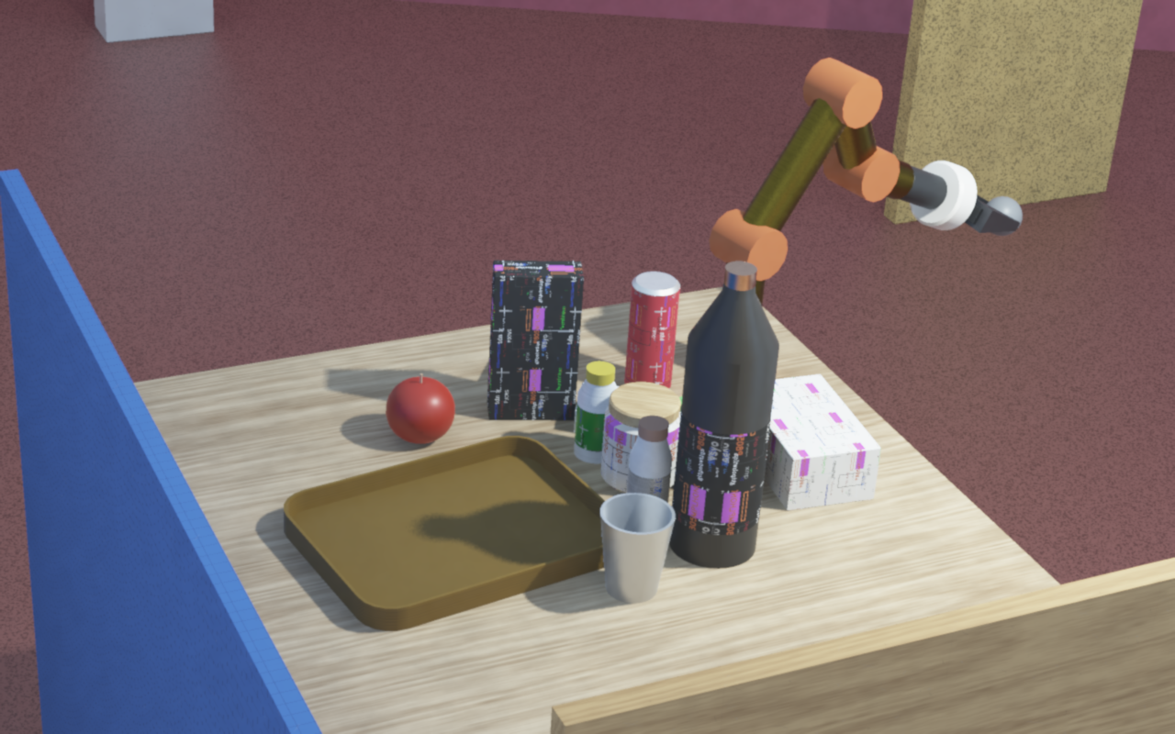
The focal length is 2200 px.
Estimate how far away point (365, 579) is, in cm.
211.9
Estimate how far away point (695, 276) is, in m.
4.424
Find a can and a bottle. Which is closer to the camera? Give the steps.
Can: pixel (652, 328), depth ≈ 241.6 cm
Bottle: pixel (724, 427), depth ≈ 209.6 cm
Depths: 209.6 < 241.6
Closer: bottle
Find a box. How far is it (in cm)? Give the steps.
Position in the image: (534, 339)
Opposite edges: (490, 338), (579, 342)
Size in pixels = √((579 - 490)² + (342 - 338)²) = 89 px
Physical size ≈ 9.6 cm
Distance = focal length · physical size / size in pixels = 2200 · 9.6 / 89 = 237.3 cm
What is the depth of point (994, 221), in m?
2.621
